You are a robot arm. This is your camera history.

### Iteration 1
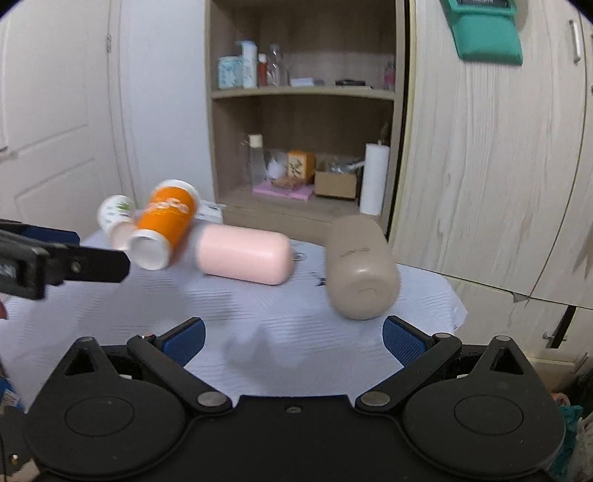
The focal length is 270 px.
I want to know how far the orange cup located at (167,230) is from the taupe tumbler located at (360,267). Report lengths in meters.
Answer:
0.250 m
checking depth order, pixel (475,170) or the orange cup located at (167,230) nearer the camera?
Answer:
the orange cup located at (167,230)
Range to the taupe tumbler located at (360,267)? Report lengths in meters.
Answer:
0.245 m

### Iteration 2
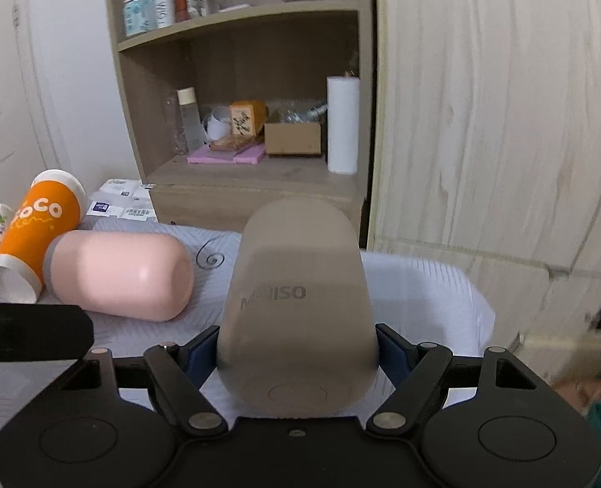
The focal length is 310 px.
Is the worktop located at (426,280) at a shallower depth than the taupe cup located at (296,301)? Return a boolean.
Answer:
false
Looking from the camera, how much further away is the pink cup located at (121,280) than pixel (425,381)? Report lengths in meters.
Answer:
0.105 m
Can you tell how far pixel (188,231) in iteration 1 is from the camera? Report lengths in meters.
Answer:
0.434 m
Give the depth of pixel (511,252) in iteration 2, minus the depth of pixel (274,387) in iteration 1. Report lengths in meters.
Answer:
0.215 m
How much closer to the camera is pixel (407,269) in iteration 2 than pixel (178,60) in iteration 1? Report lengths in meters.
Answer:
0.686 m
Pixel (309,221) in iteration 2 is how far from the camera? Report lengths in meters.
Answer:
0.148 m
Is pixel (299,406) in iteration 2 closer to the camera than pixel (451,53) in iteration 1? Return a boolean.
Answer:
true
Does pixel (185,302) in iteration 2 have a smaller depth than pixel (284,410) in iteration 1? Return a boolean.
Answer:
false
